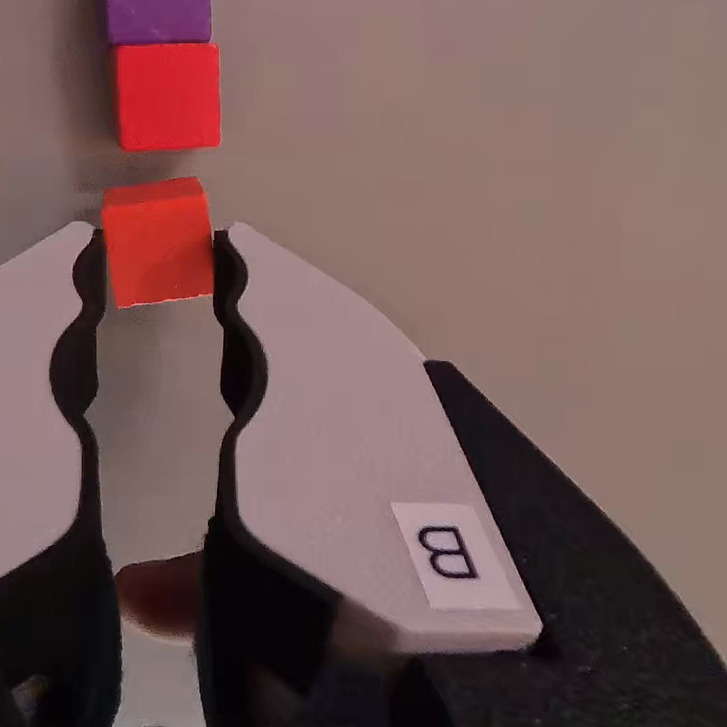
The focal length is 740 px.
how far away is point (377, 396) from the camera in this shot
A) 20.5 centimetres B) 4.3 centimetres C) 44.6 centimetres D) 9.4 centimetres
D) 9.4 centimetres
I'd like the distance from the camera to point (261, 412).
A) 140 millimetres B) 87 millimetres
B) 87 millimetres
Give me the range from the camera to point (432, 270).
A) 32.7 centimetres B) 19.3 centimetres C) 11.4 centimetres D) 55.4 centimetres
B) 19.3 centimetres
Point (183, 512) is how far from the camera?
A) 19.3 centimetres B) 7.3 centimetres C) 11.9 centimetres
A) 19.3 centimetres
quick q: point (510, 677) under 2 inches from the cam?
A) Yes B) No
B) No
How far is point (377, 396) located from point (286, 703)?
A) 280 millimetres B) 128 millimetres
B) 128 millimetres
